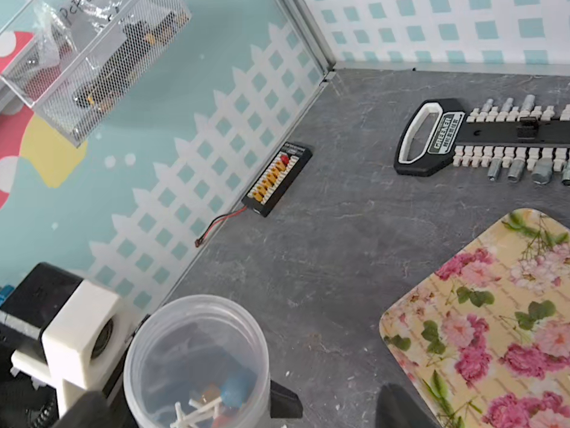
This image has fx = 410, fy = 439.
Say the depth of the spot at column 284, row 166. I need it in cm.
Its depth is about 69.7 centimetres.
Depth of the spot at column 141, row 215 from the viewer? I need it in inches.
Its depth is about 28.1 inches.
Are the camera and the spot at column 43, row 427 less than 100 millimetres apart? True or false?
False.
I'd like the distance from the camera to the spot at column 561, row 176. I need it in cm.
Roughly 45.0 centimetres.
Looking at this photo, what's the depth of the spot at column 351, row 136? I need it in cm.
67.6 centimetres, roughly.
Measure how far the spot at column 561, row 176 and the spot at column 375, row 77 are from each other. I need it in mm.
It's about 356 millimetres.
